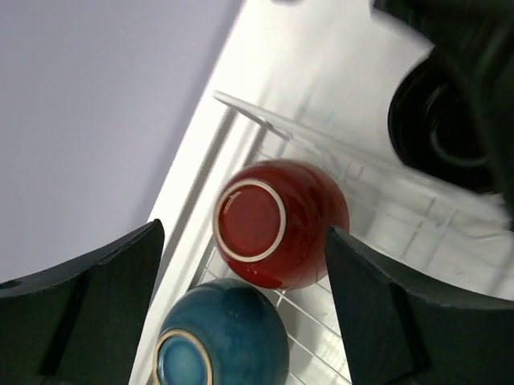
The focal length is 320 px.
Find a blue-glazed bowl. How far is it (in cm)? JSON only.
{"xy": [223, 337], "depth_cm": 23.8}
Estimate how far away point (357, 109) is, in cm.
31.0
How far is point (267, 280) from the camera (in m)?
0.236
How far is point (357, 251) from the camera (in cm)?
10.8
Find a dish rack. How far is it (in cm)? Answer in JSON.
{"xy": [443, 230], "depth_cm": 26.1}
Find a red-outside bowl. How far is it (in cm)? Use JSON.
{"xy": [275, 210], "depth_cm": 22.1}
